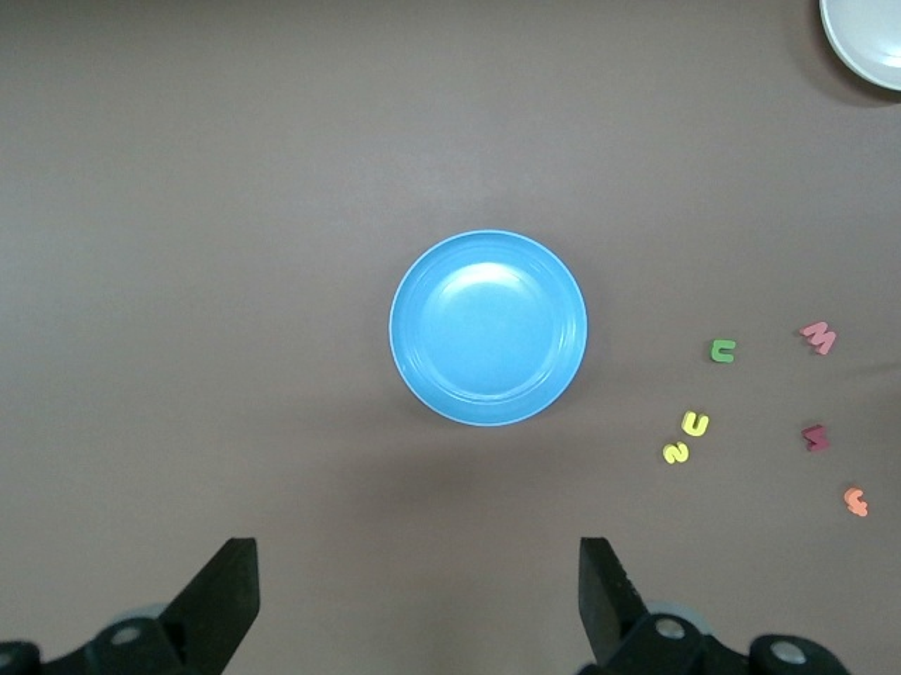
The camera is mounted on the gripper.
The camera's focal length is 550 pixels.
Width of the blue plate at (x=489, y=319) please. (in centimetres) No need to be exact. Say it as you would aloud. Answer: twenty centimetres
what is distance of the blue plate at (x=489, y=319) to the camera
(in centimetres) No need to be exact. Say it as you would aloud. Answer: fifty-six centimetres
